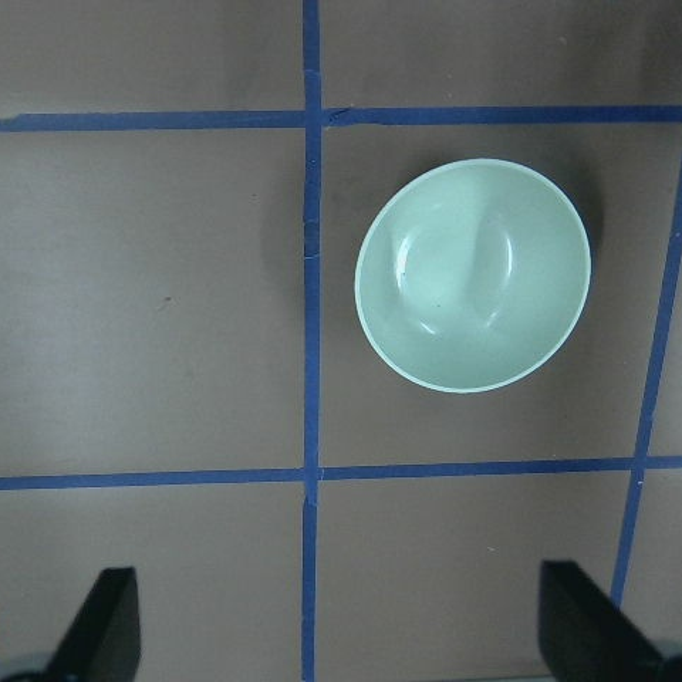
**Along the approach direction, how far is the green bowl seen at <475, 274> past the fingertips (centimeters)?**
The forward offset of the green bowl seen at <475, 274> from the gripper's fingertips along the gripper's axis is 27.6cm.

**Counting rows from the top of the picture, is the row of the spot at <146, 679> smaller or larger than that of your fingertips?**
The row number is larger for the spot at <146, 679>.

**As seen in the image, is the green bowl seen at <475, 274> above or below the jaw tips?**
The green bowl seen at <475, 274> appears above the jaw tips in the image.

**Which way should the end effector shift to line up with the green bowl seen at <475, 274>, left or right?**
To bring the tool in line with the green bowl seen at <475, 274>, nudge it right.

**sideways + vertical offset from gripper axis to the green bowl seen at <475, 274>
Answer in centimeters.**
To center the green bowl seen at <475, 274> on the tool axis, the gripper moves 10.9cm to the right and 7.0cm up.

